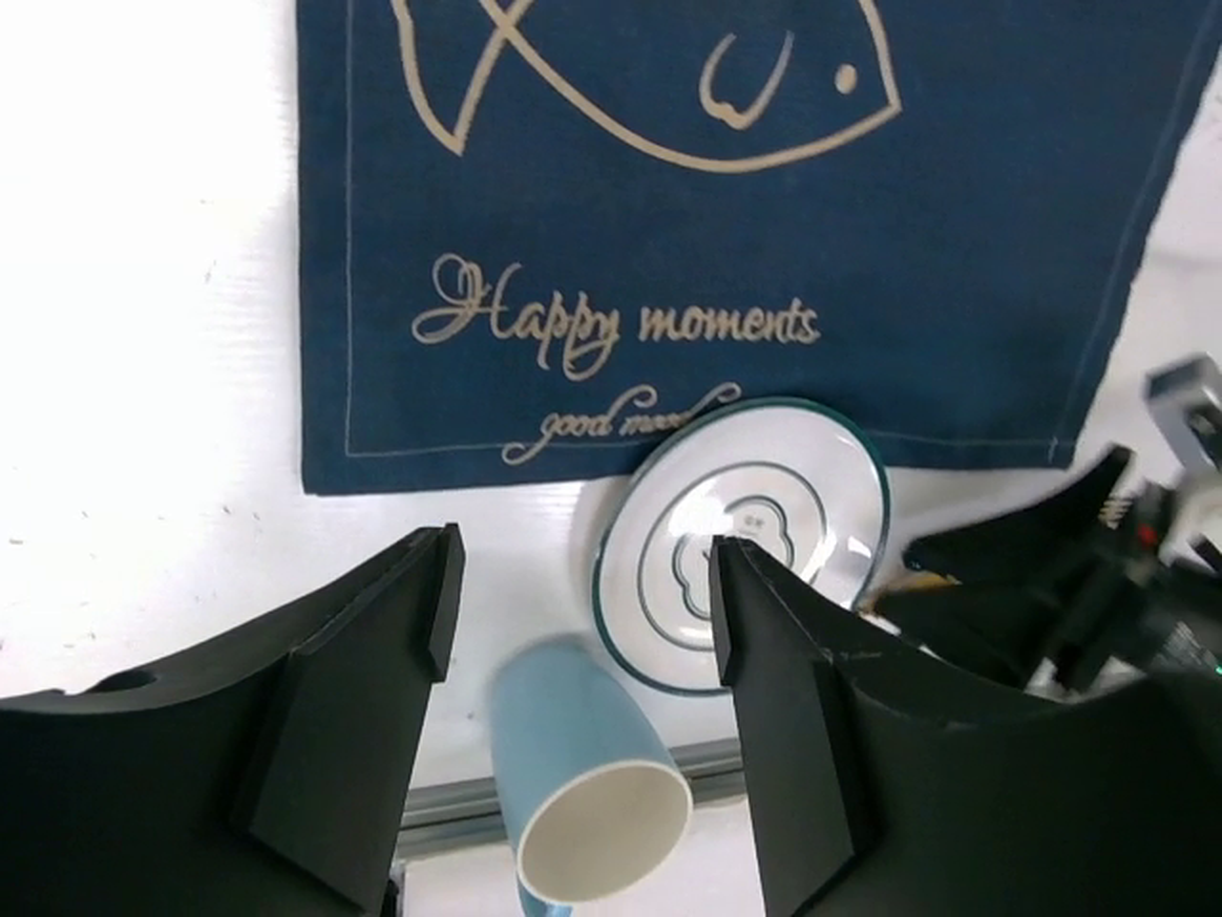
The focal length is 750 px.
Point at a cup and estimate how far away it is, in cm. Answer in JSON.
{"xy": [596, 797], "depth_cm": 36.5}
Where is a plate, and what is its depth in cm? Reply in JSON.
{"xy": [778, 472], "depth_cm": 40.8}
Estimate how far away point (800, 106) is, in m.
0.330
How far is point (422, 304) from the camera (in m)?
0.309
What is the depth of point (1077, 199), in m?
0.406
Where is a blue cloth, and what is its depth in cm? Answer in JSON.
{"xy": [596, 224], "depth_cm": 32.1}
